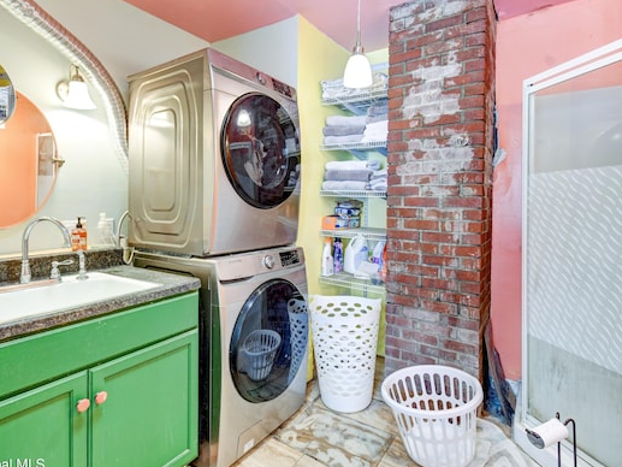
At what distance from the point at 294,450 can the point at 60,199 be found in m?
1.74

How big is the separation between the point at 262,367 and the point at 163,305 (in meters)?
0.65

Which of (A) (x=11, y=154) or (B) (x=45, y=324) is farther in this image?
(A) (x=11, y=154)

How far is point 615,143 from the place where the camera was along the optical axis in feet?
4.95

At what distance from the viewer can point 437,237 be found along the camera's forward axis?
207cm

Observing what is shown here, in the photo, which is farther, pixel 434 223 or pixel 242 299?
pixel 434 223

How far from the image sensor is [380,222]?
2758 mm

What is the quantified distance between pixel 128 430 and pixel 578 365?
193 cm

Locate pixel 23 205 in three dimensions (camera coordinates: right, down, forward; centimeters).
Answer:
(-134, -13, 167)

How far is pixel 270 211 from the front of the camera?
196cm

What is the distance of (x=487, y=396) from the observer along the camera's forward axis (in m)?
2.17

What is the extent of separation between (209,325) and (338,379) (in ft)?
3.02

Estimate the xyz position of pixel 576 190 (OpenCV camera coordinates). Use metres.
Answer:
(1.22, -0.20, 1.65)

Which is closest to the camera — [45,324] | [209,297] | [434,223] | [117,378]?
[45,324]

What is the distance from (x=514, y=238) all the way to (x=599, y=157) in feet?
2.76

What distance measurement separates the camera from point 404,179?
7.14ft

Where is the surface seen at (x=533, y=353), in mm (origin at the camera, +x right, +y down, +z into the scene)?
(1164, 626, 1896)

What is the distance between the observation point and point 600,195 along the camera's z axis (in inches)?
60.9

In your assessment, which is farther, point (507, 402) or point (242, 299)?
point (507, 402)

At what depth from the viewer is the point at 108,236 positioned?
1.97 m

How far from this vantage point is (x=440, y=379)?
201 cm

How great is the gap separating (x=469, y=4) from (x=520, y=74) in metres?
0.62

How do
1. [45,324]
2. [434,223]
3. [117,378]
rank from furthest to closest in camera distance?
[434,223]
[117,378]
[45,324]
